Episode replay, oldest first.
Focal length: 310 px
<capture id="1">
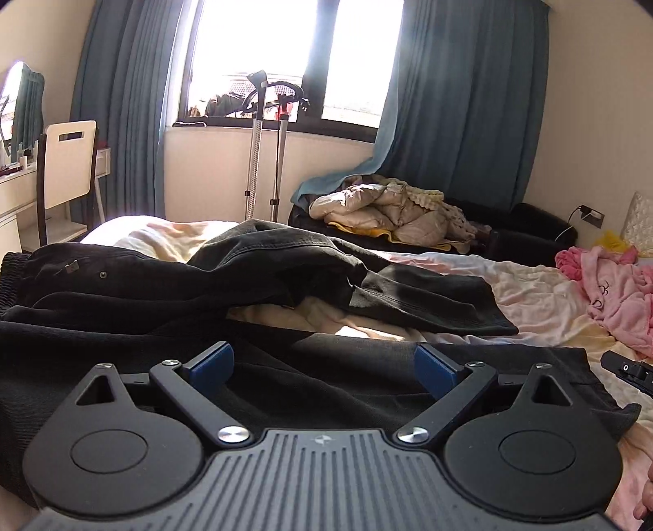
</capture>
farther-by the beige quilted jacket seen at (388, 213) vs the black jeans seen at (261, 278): 958 millimeters.
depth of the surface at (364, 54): 1527 millimeters.
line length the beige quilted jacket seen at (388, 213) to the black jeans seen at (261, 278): 1062 millimeters.
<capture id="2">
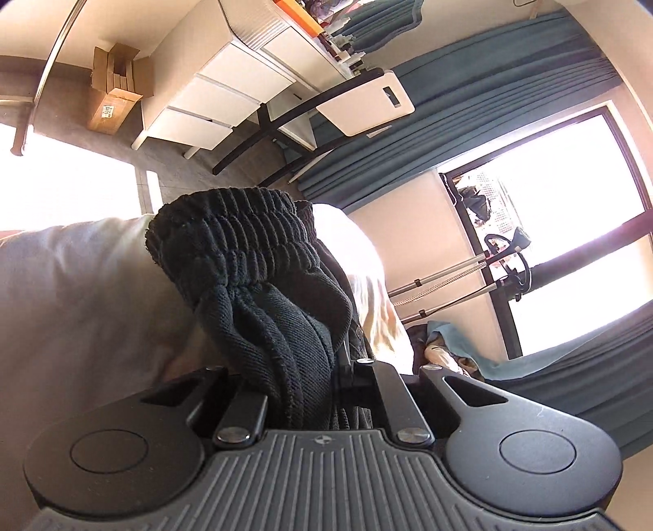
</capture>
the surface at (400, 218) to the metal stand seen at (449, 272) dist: 480 millimeters.
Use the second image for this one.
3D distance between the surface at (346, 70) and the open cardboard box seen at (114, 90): 890 millimeters.
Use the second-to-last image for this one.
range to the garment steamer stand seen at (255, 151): 1340 millimeters.
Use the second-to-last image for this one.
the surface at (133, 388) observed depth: 81 millimeters.
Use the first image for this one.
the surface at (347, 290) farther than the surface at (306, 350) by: 118 millimeters.
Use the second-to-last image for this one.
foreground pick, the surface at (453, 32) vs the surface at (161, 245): The surface at (161, 245).
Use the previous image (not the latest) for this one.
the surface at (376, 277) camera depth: 556 millimeters.
